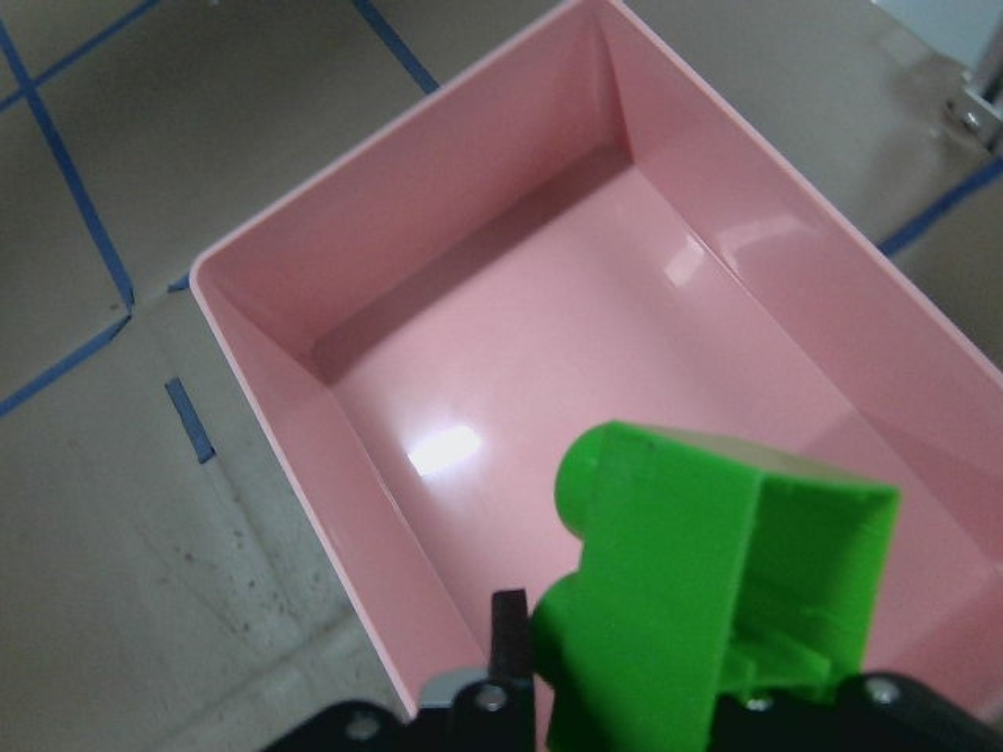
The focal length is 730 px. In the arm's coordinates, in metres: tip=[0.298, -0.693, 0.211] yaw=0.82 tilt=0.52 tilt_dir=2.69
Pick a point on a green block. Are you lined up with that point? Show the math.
Green block: pixel (726, 578)
Where the gripper would land: (558, 638)
Error right in the image ≈ 0.030 m
Error up in the image ≈ 0.005 m
Image right, in the arm's axes = (cos(yaw), sin(yaw)) = (cos(0.82), sin(0.82)) = (0.682, 0.731)
Image up, in the arm's axes = (-sin(yaw), cos(yaw)) = (-0.731, 0.682)
Move = error right · image right + error up · image up = 0.030 · (0.682, 0.731) + 0.005 · (-0.731, 0.682) = (0.017, 0.025) m
Goal = tip + move = (0.298, -0.693) + (0.017, 0.025) = (0.315, -0.668) m
Length of the move = √(0.017² + 0.025²) = 0.030 m
Lined up (within 0.02 m)? 0.030 ≥ 0.02, so no
